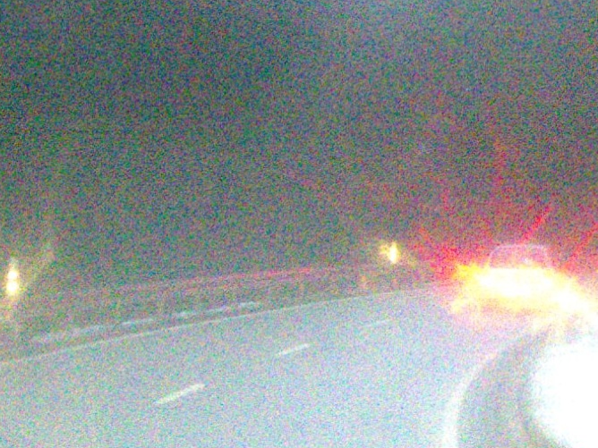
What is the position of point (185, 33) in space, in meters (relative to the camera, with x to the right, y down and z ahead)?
(-2.58, -4.31, 69.80)

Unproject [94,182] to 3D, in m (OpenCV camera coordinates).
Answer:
(-4.69, -0.94, 70.37)

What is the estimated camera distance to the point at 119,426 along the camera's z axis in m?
25.1

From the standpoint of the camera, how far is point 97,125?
234ft

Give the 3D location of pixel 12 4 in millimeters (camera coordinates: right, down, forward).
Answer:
(-5144, -3909, 54978)

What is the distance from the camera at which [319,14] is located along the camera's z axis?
257ft

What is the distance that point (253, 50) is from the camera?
7591 centimetres

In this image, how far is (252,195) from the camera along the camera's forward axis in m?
76.2

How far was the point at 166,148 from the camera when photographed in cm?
6916

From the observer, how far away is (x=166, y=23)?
69315mm

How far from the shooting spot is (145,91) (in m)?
69.7

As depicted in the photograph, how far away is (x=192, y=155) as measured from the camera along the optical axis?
69.0m
